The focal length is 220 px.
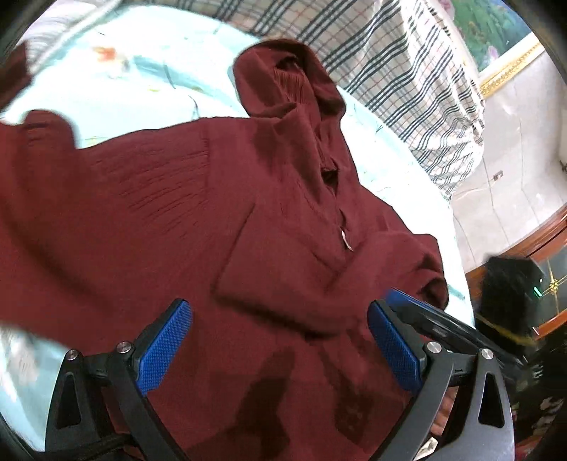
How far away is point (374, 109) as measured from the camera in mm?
427

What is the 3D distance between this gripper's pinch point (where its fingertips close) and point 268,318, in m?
0.024

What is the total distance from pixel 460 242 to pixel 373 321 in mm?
2079

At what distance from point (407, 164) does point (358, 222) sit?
39.2 centimetres

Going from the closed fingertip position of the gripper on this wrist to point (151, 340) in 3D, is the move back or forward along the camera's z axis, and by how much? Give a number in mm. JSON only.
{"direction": "back", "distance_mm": 61}

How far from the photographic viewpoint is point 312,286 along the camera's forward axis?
0.177m

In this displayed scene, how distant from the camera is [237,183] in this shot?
17.3 centimetres

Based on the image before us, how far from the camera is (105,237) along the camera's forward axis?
3.76 inches

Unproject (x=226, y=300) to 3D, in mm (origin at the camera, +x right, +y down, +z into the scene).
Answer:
(-33, 39, 131)

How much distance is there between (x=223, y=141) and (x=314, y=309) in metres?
0.165

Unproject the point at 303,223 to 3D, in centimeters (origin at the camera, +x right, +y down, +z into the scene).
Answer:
(2.3, -1.5, 20.2)

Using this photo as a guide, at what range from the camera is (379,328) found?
0.092 meters

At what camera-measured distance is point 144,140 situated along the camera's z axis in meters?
0.135

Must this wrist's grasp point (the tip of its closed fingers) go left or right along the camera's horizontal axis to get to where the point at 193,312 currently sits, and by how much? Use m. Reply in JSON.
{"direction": "left", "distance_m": 0.050}

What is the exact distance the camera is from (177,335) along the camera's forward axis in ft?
0.296

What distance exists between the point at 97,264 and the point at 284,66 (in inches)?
13.90

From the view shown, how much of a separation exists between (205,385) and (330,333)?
10.7cm

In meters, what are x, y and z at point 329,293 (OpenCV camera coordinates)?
(0.043, 0.046, 0.180)

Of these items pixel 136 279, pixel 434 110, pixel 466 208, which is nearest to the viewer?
pixel 136 279

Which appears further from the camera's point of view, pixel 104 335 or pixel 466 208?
pixel 466 208

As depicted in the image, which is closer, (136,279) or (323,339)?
(136,279)

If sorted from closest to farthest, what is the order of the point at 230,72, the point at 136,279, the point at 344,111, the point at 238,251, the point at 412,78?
the point at 136,279 → the point at 238,251 → the point at 230,72 → the point at 344,111 → the point at 412,78

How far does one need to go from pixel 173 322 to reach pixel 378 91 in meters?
0.555

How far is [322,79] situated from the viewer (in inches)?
11.20

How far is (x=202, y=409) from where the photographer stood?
0.091m

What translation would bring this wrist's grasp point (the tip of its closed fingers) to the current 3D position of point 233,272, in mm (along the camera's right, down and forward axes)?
(-30, -12, 11)

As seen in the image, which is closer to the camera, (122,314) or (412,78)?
(122,314)
